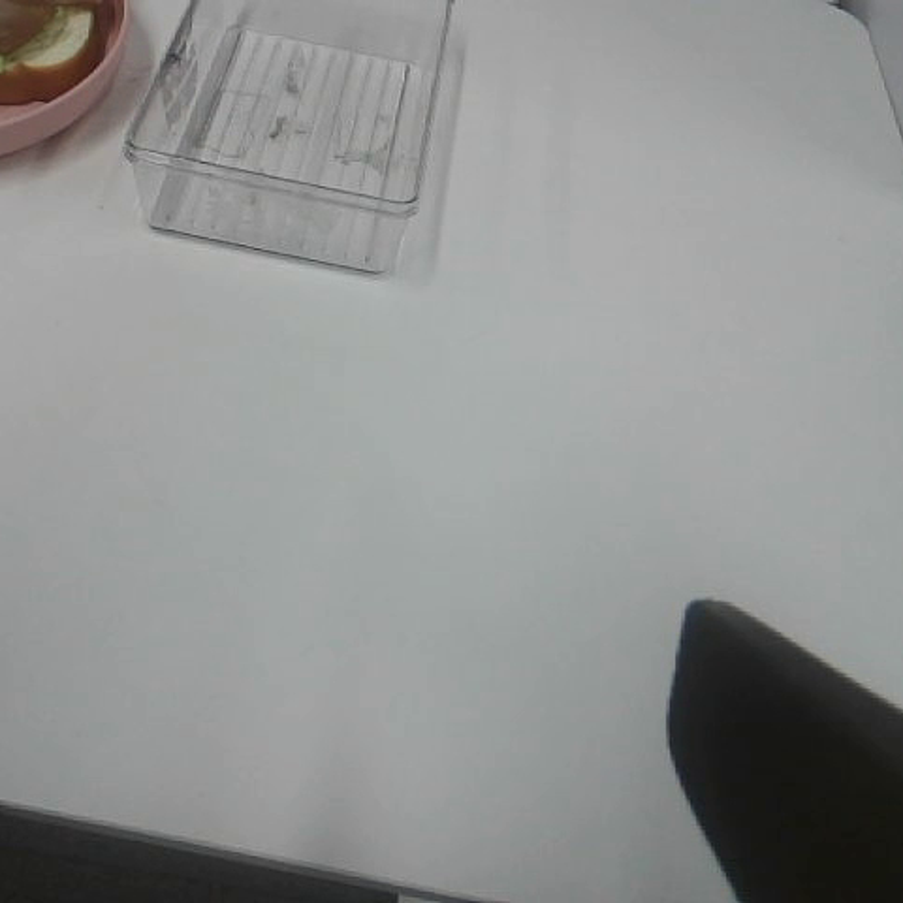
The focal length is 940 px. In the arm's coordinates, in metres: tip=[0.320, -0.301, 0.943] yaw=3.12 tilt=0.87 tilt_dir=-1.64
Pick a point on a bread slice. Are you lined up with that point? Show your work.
Bread slice: pixel (51, 70)
Where the gripper would land, going straight down: (274, 829)
Error right in the image ≈ -0.117 m
Error up in the image ≈ 0.349 m
Image right, in the arm's axes = (cos(yaw), sin(yaw)) = (cos(3.12), sin(3.12)) = (-1.000, 0.022)
Image up, in the arm's axes = (-sin(yaw), cos(yaw)) = (-0.022, -1.000)
Move = error right × image right + error up × image up = -0.117 × (-1.000, 0.022) + 0.349 × (-0.022, -1.000) = (0.109, -0.352) m
Goal = tip + move = (0.320, -0.301) + (0.109, -0.352) = (0.429, -0.653) m
Distance to move = √(0.109² + (-0.352)²) = 0.368 m
Lined up (within 0.02 m)? 0.368 ≥ 0.02, so no
